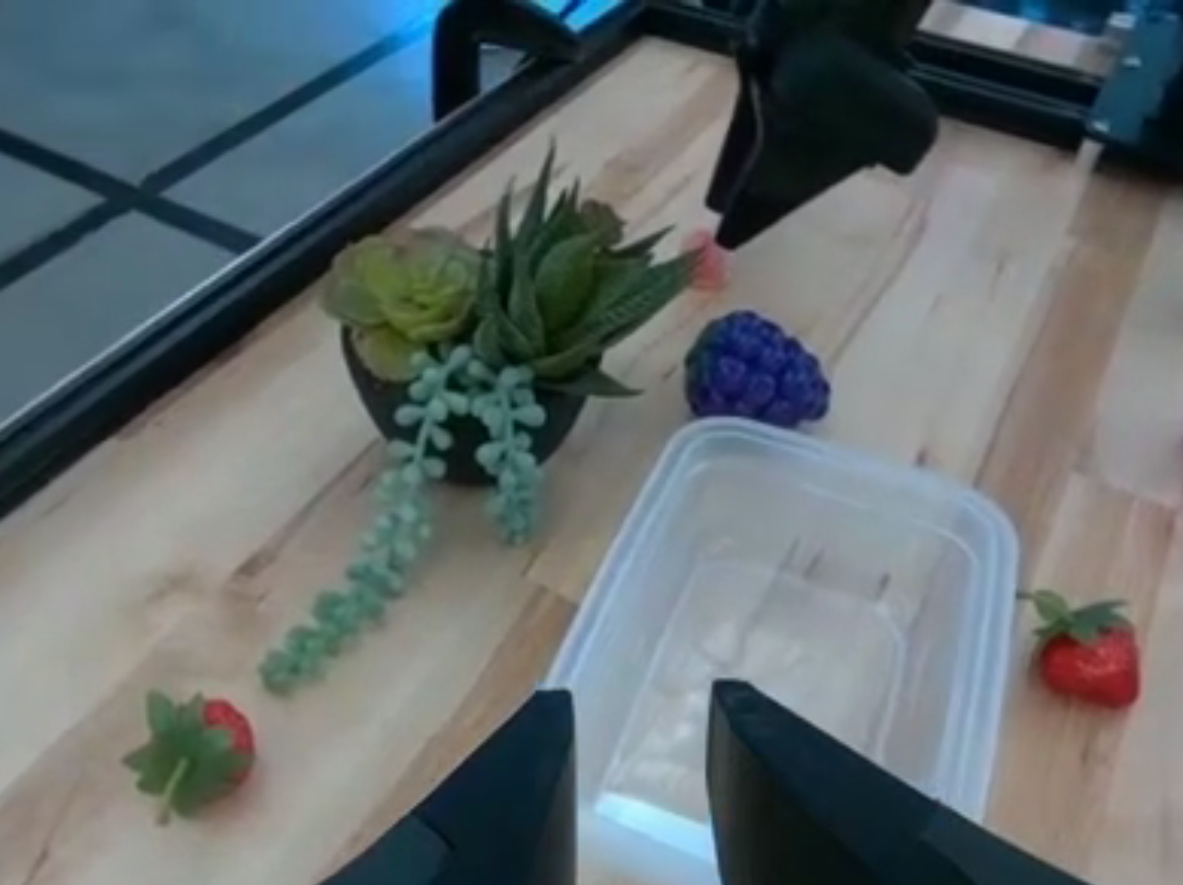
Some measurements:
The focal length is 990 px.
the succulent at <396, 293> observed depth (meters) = 0.36
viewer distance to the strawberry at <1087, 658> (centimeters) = 33
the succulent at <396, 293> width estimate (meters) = 0.06
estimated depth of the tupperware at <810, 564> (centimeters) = 38
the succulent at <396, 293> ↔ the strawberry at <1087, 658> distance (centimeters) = 28
